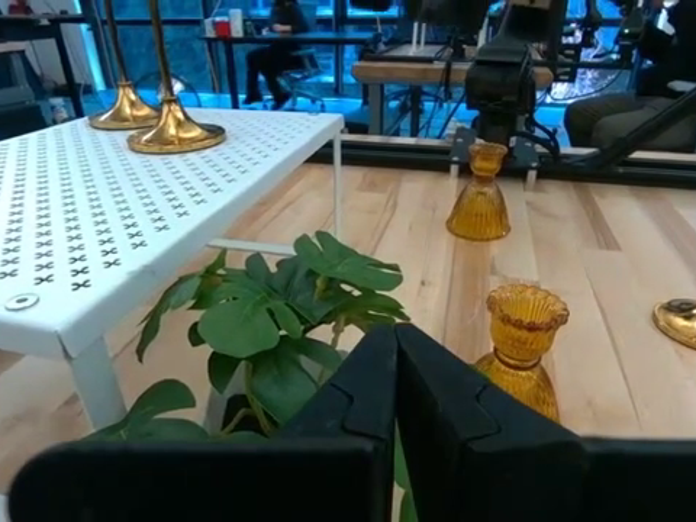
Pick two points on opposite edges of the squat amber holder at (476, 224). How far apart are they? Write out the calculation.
Actual size ≈ 10.1 cm
Opposite edges: (478, 144), (478, 239)
Size in the image = 239 - 144 = 95 px
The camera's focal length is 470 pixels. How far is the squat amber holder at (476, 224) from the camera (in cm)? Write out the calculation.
Distance = focal length × actual size / size in the image = 470 × 10.1 / 95 = 50.0 cm
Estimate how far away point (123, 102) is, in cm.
38.0
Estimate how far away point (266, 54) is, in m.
3.428
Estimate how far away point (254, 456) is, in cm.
3.5
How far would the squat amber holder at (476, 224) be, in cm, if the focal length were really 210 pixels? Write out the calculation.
Distance = focal length × actual size / size in the image = 210 × 10.1 / 95 = 22.3 cm
